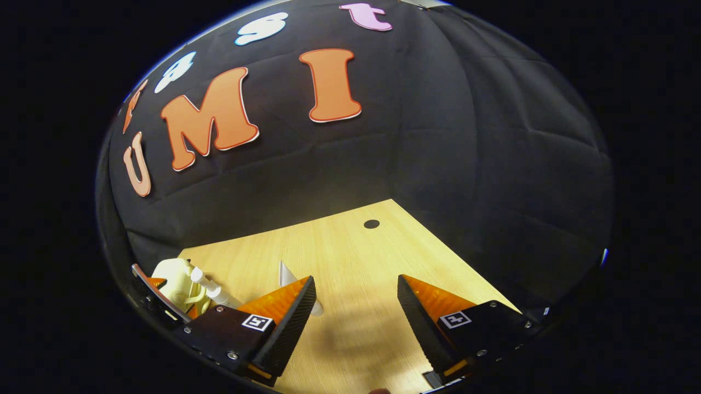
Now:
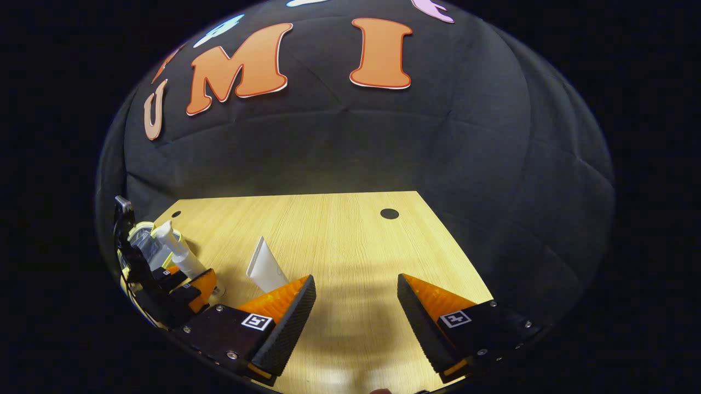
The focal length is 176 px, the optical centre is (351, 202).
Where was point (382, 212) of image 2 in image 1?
[365, 224]
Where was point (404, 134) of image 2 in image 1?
[367, 155]
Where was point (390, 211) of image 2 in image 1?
[372, 222]
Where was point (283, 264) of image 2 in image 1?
hidden
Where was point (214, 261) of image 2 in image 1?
[239, 294]
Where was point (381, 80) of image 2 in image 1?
[336, 113]
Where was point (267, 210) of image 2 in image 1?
[269, 243]
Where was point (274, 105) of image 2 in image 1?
[251, 151]
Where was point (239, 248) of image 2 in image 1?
[255, 281]
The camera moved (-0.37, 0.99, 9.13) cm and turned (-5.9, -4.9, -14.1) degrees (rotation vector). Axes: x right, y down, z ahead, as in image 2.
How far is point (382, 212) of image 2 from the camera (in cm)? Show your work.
Match in image 1: (365, 224)
Lens distortion: small
Corrected for the turn = (365, 224) rotated by (5.9, 4.9, 14.1) degrees = (376, 211)
Parallax in x = 376 - 382 = -6 px, too small to triangulate
Depth ≈ 51.0 cm
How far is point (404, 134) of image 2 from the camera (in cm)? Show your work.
Match in image 1: (367, 155)
Lens distortion: too large to triangulate
Depth ≈ 49.2 cm
